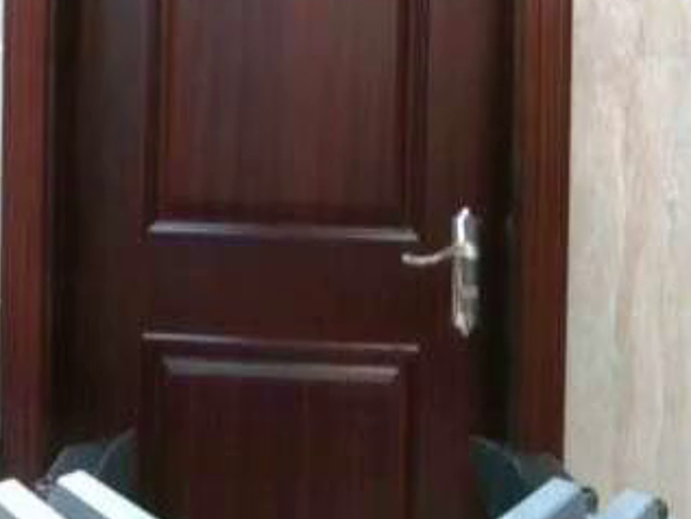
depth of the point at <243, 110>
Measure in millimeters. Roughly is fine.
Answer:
~1141 mm
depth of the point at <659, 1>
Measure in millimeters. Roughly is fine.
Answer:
~1068 mm
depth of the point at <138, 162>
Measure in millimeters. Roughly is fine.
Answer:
~1130 mm
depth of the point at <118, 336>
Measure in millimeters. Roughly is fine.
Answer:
~1132 mm
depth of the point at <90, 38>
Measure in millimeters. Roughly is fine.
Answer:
~1122 mm
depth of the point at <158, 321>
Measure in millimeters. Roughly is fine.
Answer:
~1136 mm
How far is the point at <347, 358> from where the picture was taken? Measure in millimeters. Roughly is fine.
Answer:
~1153 mm
